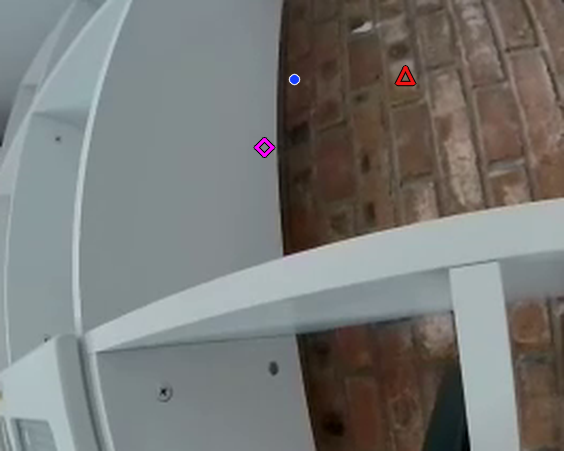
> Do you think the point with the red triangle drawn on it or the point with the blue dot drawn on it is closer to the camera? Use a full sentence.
The nearer to the camera, of the point with the red triangle drawn on it and the point with the blue dot drawn on it, is the point with the red triangle drawn on it.
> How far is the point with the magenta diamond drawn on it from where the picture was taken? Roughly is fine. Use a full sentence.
The point with the magenta diamond drawn on it has a depth from the camera of 46 centimeters.
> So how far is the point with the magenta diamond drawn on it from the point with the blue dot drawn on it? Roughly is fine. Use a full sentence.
The distance from the point with the magenta diamond drawn on it to the point with the blue dot drawn on it is 21 centimeters.
